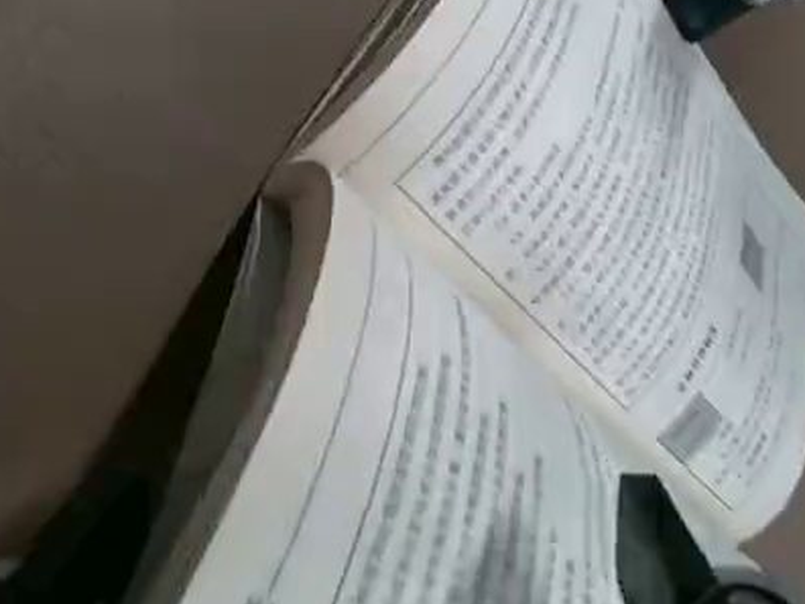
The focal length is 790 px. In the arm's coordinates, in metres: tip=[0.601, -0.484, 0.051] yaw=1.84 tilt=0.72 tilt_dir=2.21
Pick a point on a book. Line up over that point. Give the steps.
Book: at (531, 283)
Where the gripper would land: (390, 484)
Gap right in the picture ≈ 0.066 m
Gap up in the picture ≈ 0.042 m
Picture right, in the arm's axes = (cos(yaw), sin(yaw)) = (cos(1.84), sin(1.84)) = (-0.266, 0.964)
Picture up, in the arm's axes = (-sin(yaw), cos(yaw)) = (-0.964, -0.266)
Move = gap right × picture right + gap up × picture up = 0.066 × (-0.266, 0.964) + 0.042 × (-0.964, -0.266) = (-0.058, 0.052) m
Goal = tip + move = (0.601, -0.484) + (-0.058, 0.052) = (0.543, -0.432) m
Distance to move = √((-0.058)² + 0.052²) = 0.078 m
Lined up already (within 0.02 m)? 0.078 ≥ 0.02, so no
